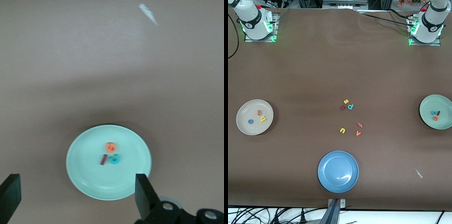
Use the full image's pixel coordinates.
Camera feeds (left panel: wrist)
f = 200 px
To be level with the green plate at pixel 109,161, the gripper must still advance 31.1 cm.
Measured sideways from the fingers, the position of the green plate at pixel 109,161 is 5.4 cm to the right.
